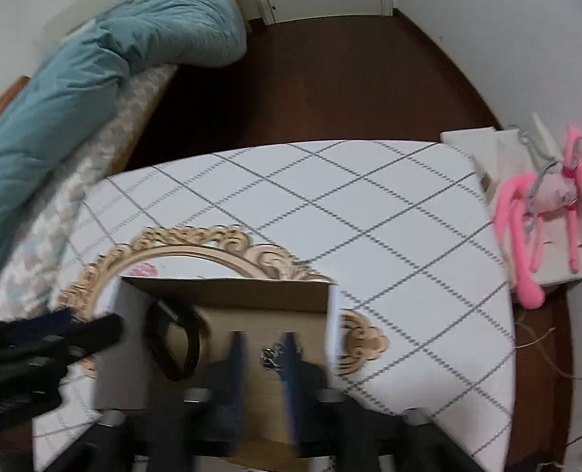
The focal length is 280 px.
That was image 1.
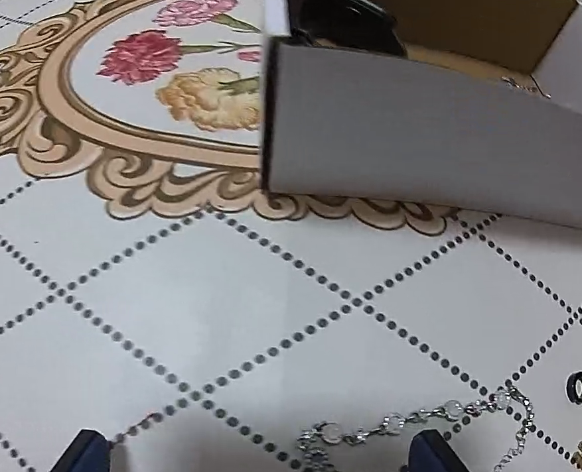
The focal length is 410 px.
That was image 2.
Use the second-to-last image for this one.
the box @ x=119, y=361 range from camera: 0.185 metres.
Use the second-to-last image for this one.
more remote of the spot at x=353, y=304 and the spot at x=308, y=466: The spot at x=353, y=304.
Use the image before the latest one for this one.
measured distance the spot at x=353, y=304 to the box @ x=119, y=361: 0.205 metres.
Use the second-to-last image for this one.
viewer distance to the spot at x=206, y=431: 0.061 metres.
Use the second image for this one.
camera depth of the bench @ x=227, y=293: 0.135 metres.
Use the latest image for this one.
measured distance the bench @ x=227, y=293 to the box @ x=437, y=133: 0.087 metres.
